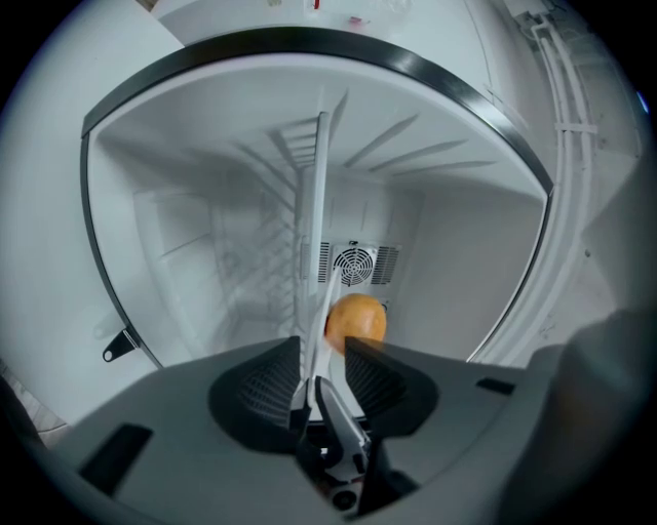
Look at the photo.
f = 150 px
<question>How far does the spot at pixel (282,177) sit from the spot at pixel (222,373), in centimeters? Answer in a sentence.</question>
<answer>The distance is about 26.4 centimetres.</answer>
<question>What's the z-distance of the spot at pixel (230,251) from the camera, in centimeters? Tell me briefly.</question>
<answer>Looks like 26.8 centimetres.</answer>
<question>Is a fan grille in the frame? Return a boolean.</question>
<answer>True</answer>
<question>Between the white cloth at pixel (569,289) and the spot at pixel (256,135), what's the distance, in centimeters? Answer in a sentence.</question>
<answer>I can't spot any white cloth.</answer>
